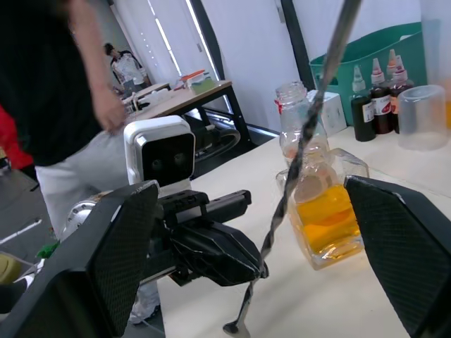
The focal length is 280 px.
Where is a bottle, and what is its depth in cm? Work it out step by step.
Location: (362, 105)
Opposite edges: (359, 68), (364, 141)
Apparent size = √((364 - 359)² + (141 - 68)²) = 73 px
Physical size ≈ 13.8 cm
Distance = focal length × physical size / apparent size = 280 × 13.8 / 73 = 52.9 cm
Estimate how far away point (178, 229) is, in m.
0.18
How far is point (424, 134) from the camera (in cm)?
44.0
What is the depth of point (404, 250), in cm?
7.0
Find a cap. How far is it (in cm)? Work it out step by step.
Location: (378, 77)
Opposite edges: (378, 59), (378, 83)
Apparent size = 83 - 59 = 24 px
Physical size ≈ 4.3 cm
Distance = focal length × physical size / apparent size = 280 × 4.3 / 24 = 50.2 cm
